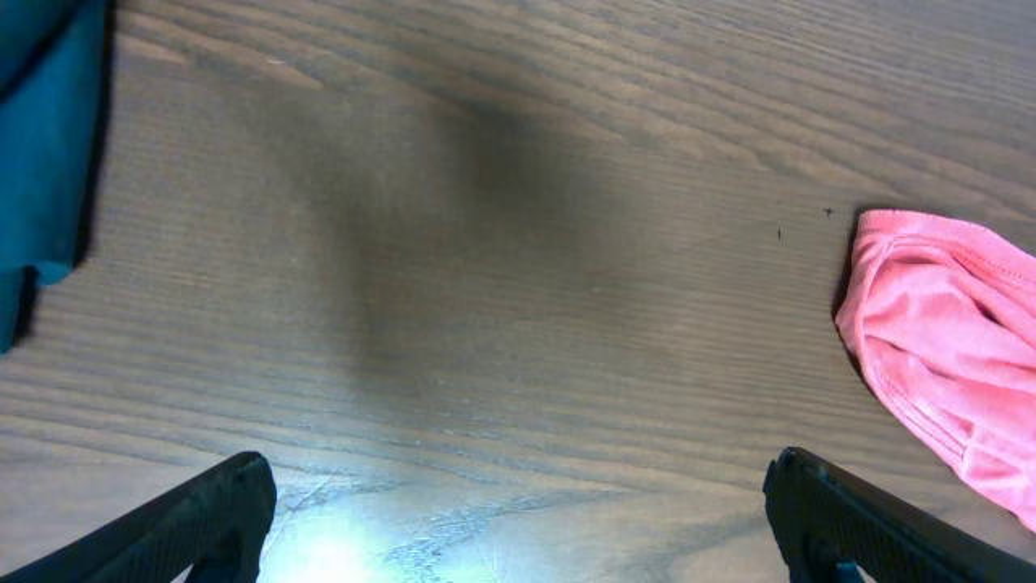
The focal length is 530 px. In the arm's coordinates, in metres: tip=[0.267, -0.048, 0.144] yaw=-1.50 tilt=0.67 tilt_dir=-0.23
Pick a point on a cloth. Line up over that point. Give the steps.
Cloth: at (936, 314)
Going straight down, the gripper lands at: (443, 423)
Gap right in the picture ≈ 0.279 m
Gap up in the picture ≈ 0.059 m
Picture right, in the arm's axes = (cos(yaw), sin(yaw)) = (cos(-1.50), sin(-1.50)) = (0.071, -0.997)
Picture up, in the arm's axes = (-sin(yaw), cos(yaw)) = (0.997, 0.071)
Move = gap right · picture right + gap up · picture up = 0.279 · (0.071, -0.997) + 0.059 · (0.997, 0.071) = (0.079, -0.274) m
Target = tip + move = (0.267, -0.048) + (0.079, -0.274) = (0.346, -0.322) m
Distance to move = √(0.079² + (-0.274)²) = 0.285 m
Lined up before moving (within 0.02 m)? 0.285 ≥ 0.02, so no
